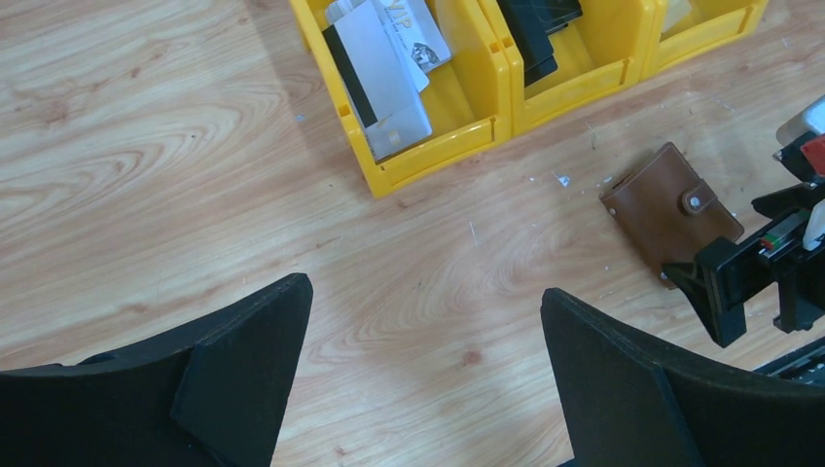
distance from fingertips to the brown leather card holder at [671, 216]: 29.6 cm.
